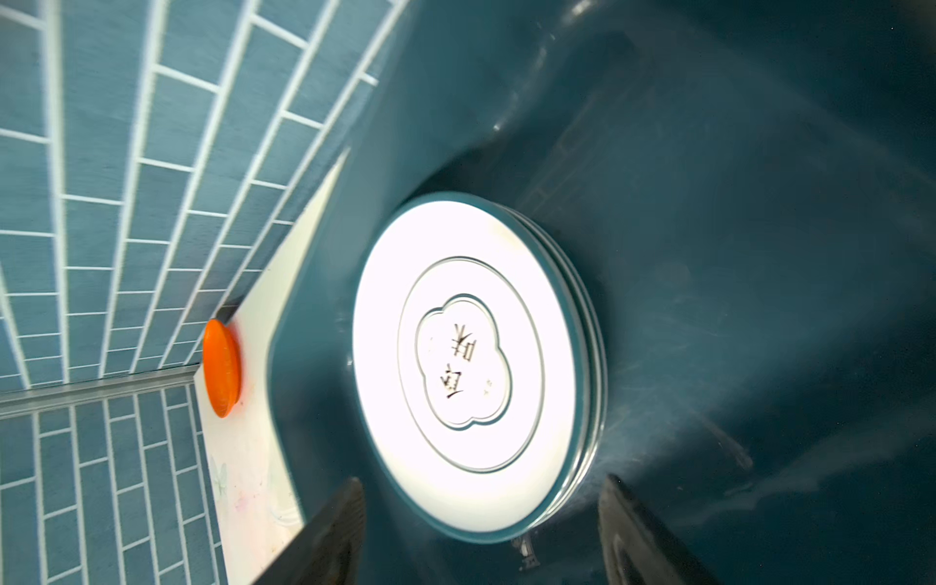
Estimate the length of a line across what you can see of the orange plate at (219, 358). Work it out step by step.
Actual size ≈ 14.5 cm
Edge pixels: (216, 319), (227, 414)
Size in pixels = √((227 - 216)² + (414 - 319)²) = 96 px
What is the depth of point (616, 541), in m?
0.082
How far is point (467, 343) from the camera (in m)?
0.191
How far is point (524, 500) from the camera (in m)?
0.160
